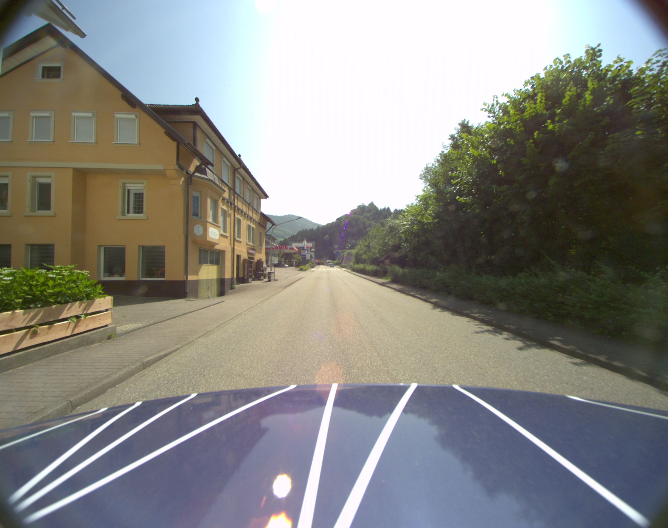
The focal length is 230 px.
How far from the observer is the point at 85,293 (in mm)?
4224

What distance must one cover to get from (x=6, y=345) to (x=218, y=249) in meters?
11.4

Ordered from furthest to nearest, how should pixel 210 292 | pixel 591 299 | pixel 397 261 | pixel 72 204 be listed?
pixel 397 261
pixel 210 292
pixel 72 204
pixel 591 299

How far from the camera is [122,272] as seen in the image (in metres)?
10.4

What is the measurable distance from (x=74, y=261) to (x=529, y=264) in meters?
19.2

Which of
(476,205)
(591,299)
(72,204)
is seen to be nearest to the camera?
(591,299)

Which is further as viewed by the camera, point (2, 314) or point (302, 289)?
point (302, 289)

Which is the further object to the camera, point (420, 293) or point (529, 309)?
point (420, 293)

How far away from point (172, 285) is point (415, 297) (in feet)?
37.5

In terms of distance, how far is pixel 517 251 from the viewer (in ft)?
34.6

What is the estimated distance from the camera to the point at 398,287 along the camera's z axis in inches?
640

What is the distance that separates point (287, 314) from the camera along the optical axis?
792cm

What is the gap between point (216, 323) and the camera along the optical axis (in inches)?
269

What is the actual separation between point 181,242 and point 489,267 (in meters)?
15.9

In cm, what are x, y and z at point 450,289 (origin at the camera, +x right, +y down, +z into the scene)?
(556, 110, 1131)

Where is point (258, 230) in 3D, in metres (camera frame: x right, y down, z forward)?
(-7.44, -3.51, 22.81)

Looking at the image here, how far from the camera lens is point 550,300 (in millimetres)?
5878

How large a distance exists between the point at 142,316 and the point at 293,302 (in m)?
5.35

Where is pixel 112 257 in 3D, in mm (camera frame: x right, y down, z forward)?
(-10001, -405, 10523)

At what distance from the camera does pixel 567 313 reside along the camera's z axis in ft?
18.3

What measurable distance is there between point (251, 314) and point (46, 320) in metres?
4.88

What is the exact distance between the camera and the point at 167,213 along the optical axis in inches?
417

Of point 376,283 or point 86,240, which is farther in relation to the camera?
point 376,283
